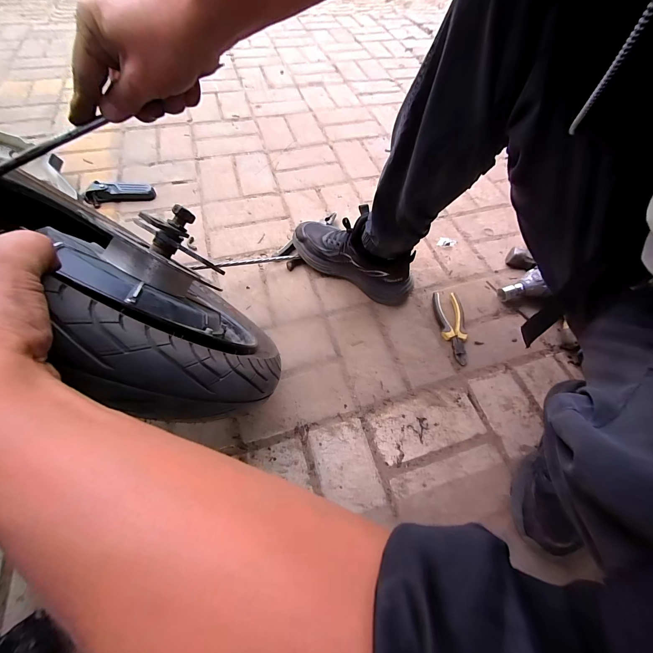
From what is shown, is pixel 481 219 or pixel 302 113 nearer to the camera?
pixel 481 219

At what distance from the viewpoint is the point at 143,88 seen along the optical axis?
23.3 centimetres

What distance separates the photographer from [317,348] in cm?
53.0

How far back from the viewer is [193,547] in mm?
86

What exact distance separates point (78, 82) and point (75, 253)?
13.7cm

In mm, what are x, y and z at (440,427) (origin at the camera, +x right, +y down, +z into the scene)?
(184, 162, 469)

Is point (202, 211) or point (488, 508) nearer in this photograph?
point (488, 508)

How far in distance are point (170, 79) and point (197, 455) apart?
0.288m

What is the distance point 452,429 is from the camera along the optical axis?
0.468m

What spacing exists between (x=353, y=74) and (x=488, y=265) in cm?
99.6

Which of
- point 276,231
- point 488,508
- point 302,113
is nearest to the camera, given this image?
point 488,508

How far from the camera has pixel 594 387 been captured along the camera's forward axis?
22.3 centimetres

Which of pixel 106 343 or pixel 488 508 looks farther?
pixel 488 508

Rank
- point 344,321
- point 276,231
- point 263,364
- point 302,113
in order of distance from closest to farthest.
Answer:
point 263,364 → point 344,321 → point 276,231 → point 302,113

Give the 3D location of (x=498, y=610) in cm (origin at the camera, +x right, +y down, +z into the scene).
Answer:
(4.7, 7.8, 8.0)

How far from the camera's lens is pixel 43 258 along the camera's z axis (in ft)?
0.536

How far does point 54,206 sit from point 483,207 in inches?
33.13

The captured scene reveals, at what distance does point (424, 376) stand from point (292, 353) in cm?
23.7

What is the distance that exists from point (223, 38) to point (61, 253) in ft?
0.738

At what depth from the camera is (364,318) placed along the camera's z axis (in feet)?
1.866

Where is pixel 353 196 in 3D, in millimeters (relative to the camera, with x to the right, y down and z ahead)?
(72, -341, 766)

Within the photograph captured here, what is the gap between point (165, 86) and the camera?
23.9cm

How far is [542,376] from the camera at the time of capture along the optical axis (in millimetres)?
517
